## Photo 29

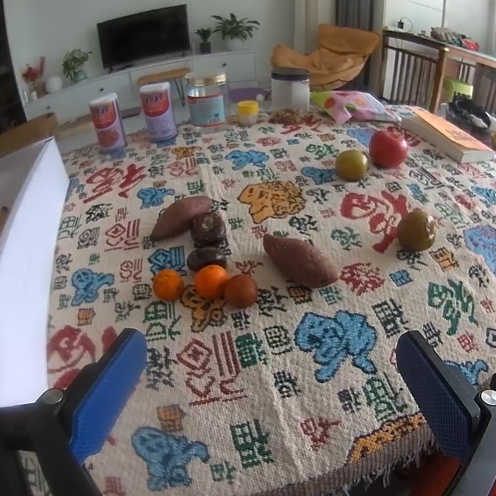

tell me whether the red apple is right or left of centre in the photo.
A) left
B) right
B) right
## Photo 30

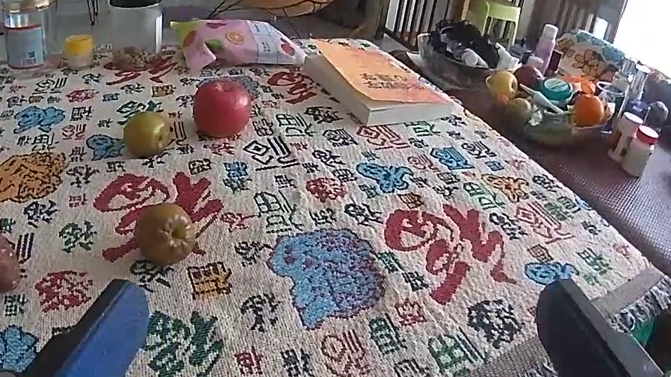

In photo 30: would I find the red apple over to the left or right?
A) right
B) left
B) left
